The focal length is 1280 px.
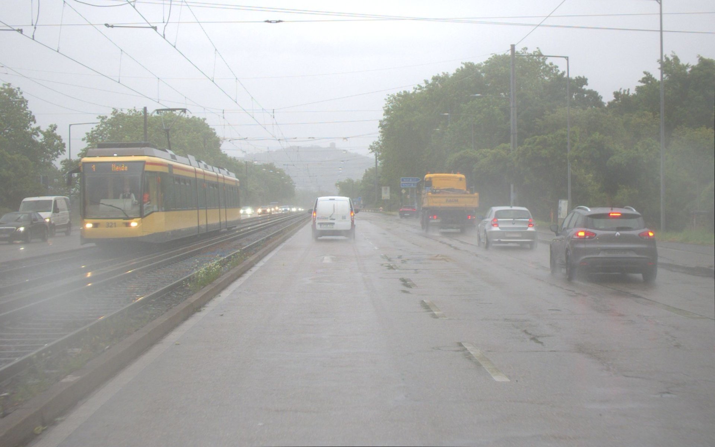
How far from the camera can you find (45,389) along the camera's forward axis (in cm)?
1083

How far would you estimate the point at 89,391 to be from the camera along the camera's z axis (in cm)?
970

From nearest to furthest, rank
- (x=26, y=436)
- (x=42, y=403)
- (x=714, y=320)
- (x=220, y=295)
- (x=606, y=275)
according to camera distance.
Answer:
(x=26, y=436) < (x=42, y=403) < (x=714, y=320) < (x=220, y=295) < (x=606, y=275)

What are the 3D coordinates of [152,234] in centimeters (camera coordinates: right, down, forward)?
(-640, 49, 4022)

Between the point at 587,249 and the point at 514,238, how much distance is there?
17.5 m

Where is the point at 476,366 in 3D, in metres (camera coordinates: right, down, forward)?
(1.13, 1.37, 11.88)

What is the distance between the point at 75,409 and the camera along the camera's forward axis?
30.0ft

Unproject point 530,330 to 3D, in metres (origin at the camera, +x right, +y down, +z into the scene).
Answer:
(2.08, 1.32, 15.17)

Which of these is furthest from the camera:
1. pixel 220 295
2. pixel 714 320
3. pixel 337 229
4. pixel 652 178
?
pixel 652 178

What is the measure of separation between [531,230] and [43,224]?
26.1m

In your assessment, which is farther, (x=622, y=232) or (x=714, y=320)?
(x=622, y=232)

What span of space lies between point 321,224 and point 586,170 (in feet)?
70.7

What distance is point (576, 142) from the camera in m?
65.5

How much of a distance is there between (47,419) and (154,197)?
110 feet

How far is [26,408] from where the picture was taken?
32.7 feet

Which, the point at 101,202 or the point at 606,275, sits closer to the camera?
the point at 606,275

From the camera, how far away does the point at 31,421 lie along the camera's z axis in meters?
8.23

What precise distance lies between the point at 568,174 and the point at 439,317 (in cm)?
5128

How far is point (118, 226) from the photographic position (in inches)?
1573

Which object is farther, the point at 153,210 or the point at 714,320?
the point at 153,210

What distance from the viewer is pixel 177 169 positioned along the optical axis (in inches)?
1659

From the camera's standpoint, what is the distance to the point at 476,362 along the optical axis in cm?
1211

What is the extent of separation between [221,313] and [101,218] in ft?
77.9
